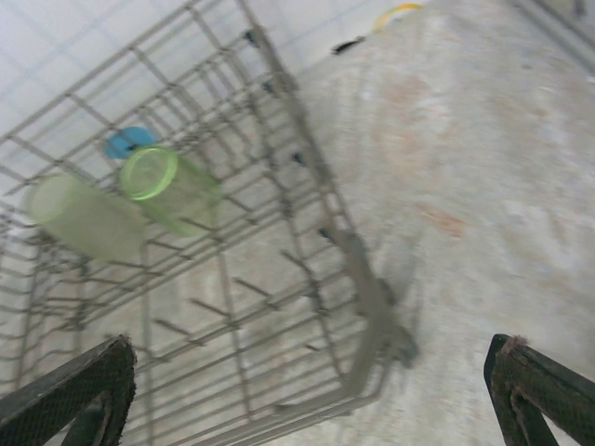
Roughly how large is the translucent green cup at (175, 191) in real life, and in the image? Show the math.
Physical size ≈ 11.8 cm
Edge pixels: (129, 157), (215, 222)
Size in the image = √((215 − 129)² + (222 − 157)²) = 108 px
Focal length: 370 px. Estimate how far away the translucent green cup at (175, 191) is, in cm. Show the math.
Depth = focal length × physical size ÷ size in the image = 370 × 11.8 ÷ 108 = 40.4 cm
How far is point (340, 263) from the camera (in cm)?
37.3
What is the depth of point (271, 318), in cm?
37.9
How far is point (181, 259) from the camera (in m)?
0.468
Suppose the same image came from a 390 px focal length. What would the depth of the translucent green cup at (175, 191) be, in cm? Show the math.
Depth = focal length × physical size ÷ size in the image = 390 × 11.8 ÷ 108 = 42.6 cm
